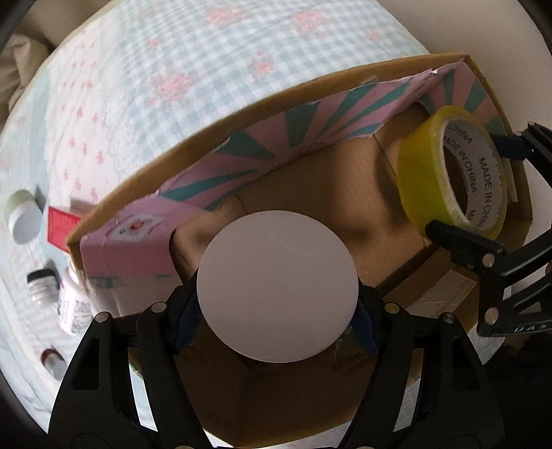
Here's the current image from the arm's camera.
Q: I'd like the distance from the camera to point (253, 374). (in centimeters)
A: Approx. 15.3 centimeters
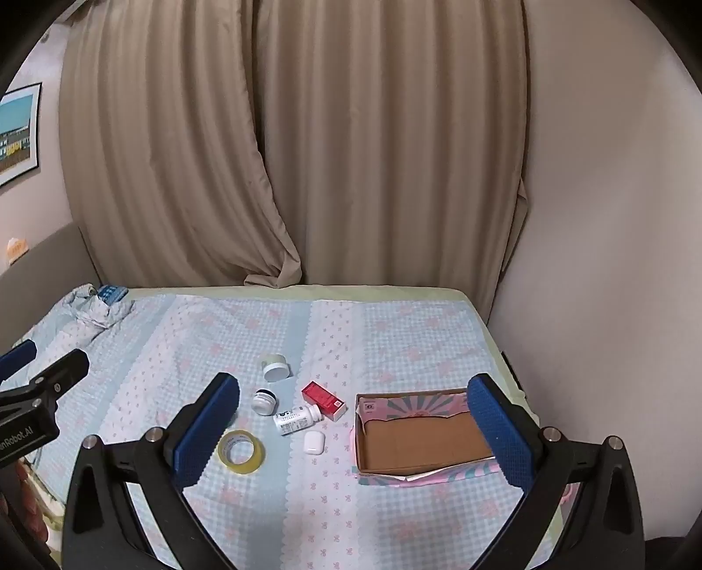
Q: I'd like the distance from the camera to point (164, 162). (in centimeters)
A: Approx. 74.5 centimeters
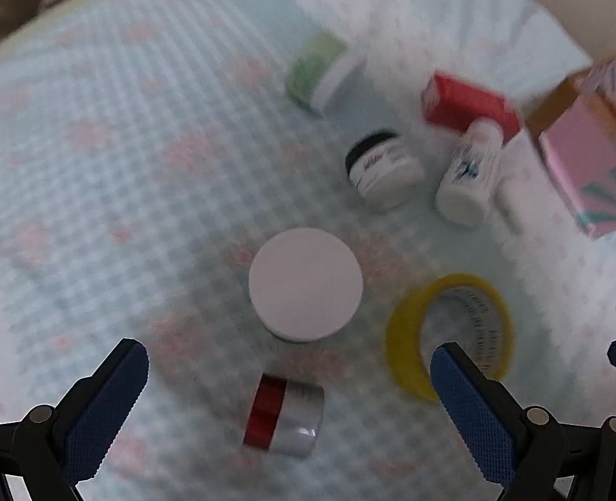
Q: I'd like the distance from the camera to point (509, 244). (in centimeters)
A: Approx. 27.1 centimeters
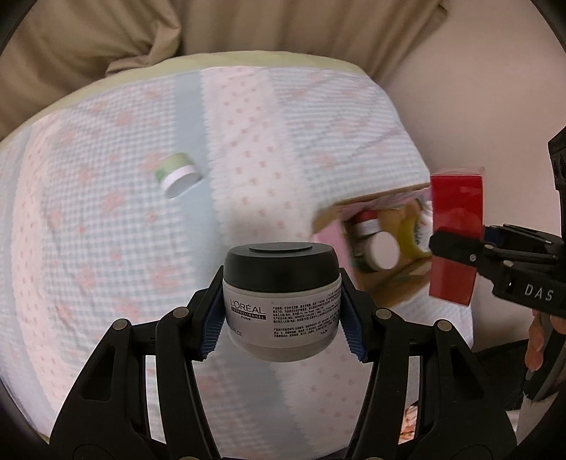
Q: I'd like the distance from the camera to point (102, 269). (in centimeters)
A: Approx. 26.7 centimeters
